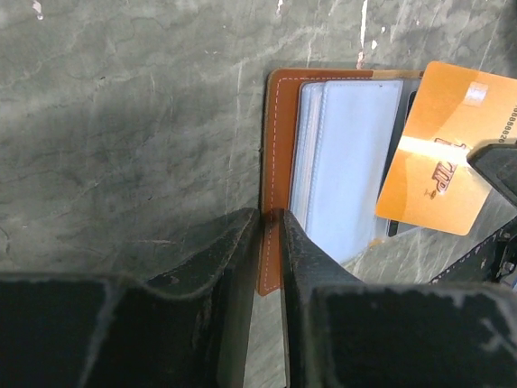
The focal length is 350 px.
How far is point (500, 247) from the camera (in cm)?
40.0
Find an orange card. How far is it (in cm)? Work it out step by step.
Location: (466, 108)
Edges: (429, 228), (485, 73)
Size in pixels = √((485 − 429)² + (228 − 73)²) = 165 px
Real size ≈ 8.3 cm
Depth = focal length × real size ÷ size in pixels = 350 × 8.3 ÷ 165 = 17.6 cm
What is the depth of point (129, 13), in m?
0.099
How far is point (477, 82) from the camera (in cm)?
16.2
